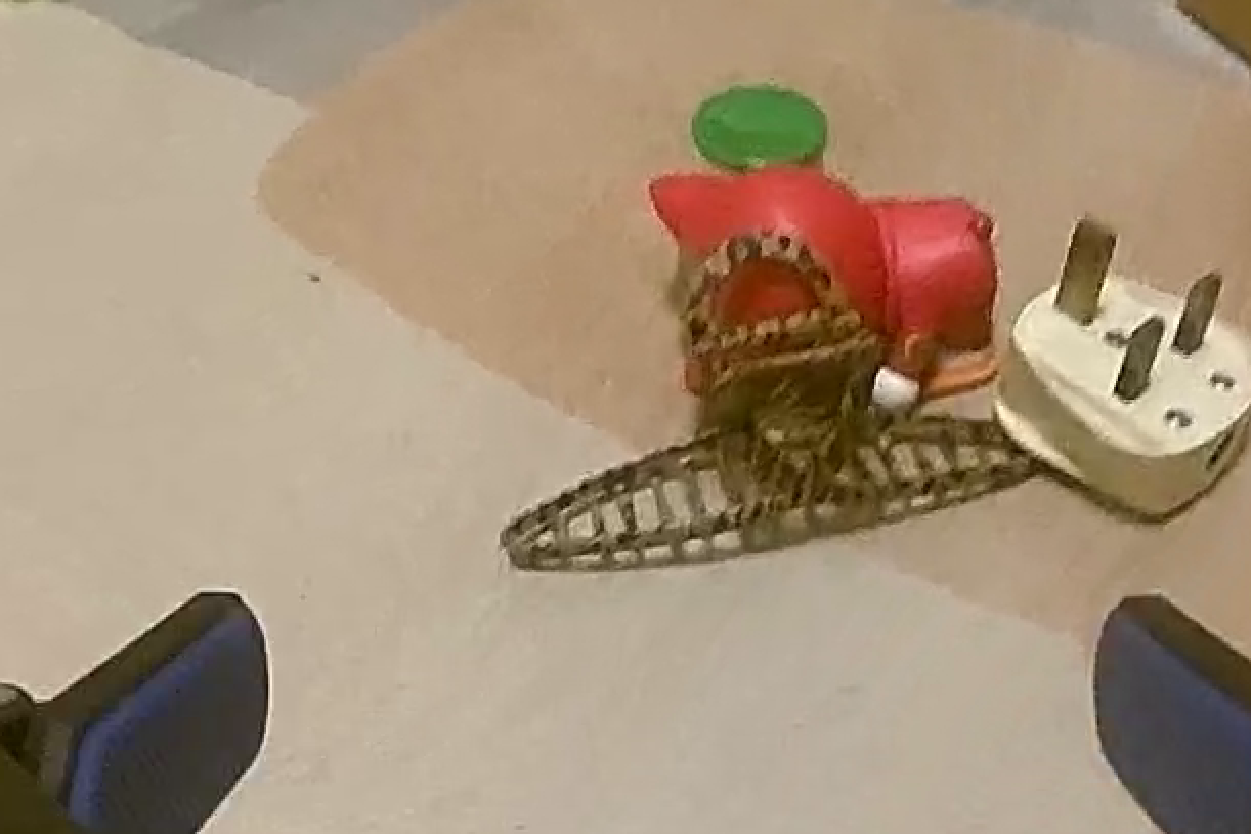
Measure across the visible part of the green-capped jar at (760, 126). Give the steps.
Physical size ~ 3.0 cm
Edge pixels: (690, 131), (825, 122)
Apparent size = sqrt((825 - 690)**2 + (131 - 122)**2) = 135 px
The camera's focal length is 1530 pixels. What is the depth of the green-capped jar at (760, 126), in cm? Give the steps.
Depth = focal length * physical size / apparent size = 1530 * 3.0 / 135 = 34.0 cm
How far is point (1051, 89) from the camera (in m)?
0.404
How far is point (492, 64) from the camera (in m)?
0.411
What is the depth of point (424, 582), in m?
0.285
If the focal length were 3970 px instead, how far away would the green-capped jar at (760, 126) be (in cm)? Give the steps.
Depth = focal length * physical size / apparent size = 3970 * 3.0 / 135 = 88.2 cm
